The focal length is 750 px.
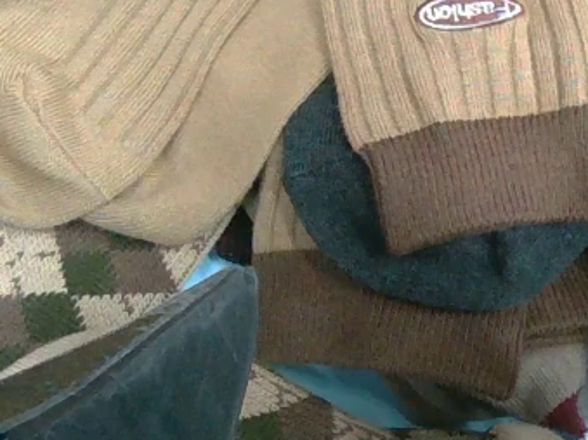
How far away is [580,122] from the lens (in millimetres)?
170

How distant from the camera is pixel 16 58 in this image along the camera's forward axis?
204 millimetres

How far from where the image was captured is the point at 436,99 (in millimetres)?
179

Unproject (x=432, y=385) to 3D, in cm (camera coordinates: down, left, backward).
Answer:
(4.2, -3.5, -18.6)

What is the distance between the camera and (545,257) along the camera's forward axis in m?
0.17

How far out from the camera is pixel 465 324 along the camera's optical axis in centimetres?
17.5

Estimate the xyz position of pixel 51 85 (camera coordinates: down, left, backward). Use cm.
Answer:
(-3.3, 5.7, -20.1)

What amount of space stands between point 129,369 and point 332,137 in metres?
0.10

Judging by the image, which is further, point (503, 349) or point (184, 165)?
point (184, 165)

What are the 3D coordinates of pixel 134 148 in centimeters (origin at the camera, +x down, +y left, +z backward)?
(-1.8, 3.8, -20.3)

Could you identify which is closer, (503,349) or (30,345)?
(503,349)

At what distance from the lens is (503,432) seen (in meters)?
0.16

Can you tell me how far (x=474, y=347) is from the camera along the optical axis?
17.3 centimetres

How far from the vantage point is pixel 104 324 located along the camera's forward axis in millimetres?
197

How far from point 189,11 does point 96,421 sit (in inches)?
5.62

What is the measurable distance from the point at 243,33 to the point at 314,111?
0.04 meters

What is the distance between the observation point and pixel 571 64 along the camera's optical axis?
173 millimetres

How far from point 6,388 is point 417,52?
0.12 m

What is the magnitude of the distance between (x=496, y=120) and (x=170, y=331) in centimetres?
9.8

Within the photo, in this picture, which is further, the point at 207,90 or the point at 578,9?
the point at 207,90

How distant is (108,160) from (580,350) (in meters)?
0.13
